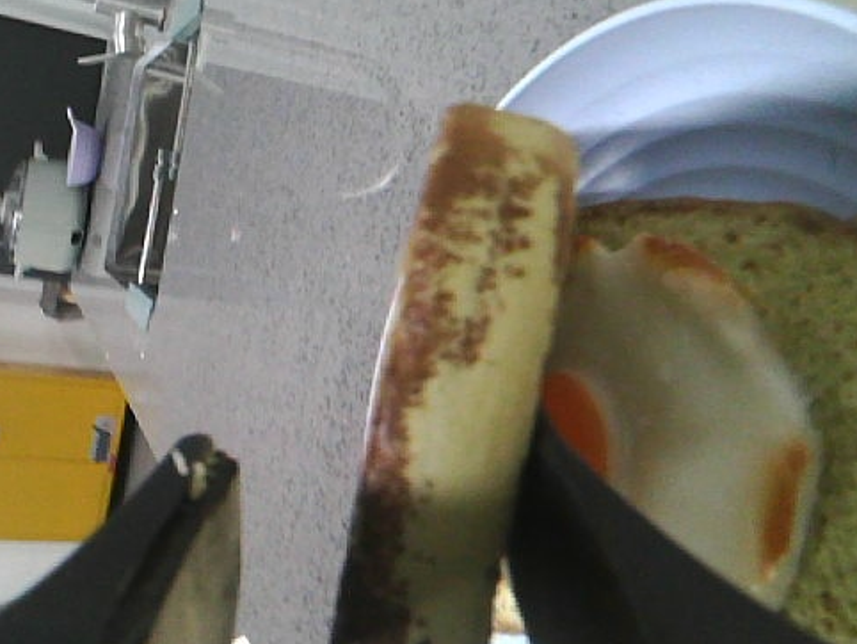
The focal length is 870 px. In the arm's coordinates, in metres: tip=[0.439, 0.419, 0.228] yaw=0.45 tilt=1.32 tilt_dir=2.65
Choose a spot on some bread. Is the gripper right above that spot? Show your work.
Bread: at (468, 383)
Spot straight below the gripper: (759, 540)
Error right in the image ≈ 0.030 m (as if seen from straight overhead; perspective puts the point's pixel left of the landing spot)
Error up in the image ≈ 0.004 m
Image right, in the arm's axes = (cos(yaw), sin(yaw)) = (cos(0.45), sin(0.45)) = (0.900, 0.435)
Image up, in the arm's axes = (-sin(yaw), cos(yaw)) = (-0.435, 0.900)
Move = error right · image right + error up · image up = 0.030 · (0.900, 0.435) + 0.004 · (-0.435, 0.900) = (0.025, 0.017) m
Goal = tip + move = (0.439, 0.419) + (0.025, 0.017) = (0.464, 0.436) m
Length of the move = √(0.025² + 0.017²) = 0.030 m
Lined up (within 0.02 m)? 0.030 ≥ 0.02, so no
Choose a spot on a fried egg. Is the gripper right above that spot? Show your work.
Fried egg: at (672, 402)
Spot straight below the gripper: (759, 540)
Error right in the image ≈ -0.010 m
Error up in the image ≈ 0.026 m
Image right, in the arm's axes = (cos(yaw), sin(yaw)) = (cos(0.45), sin(0.45)) = (0.900, 0.435)
Image up, in the arm's axes = (-sin(yaw), cos(yaw)) = (-0.435, 0.900)
Move = error right · image right + error up · image up = -0.010 · (0.900, 0.435) + 0.026 · (-0.435, 0.900) = (-0.020, 0.019) m
Goal = tip + move = (0.439, 0.419) + (-0.020, 0.019) = (0.419, 0.438) m
Length of the move = √((-0.020)² + 0.019²) = 0.028 m
Lined up (within 0.02 m)? 0.028 ≥ 0.02, so no
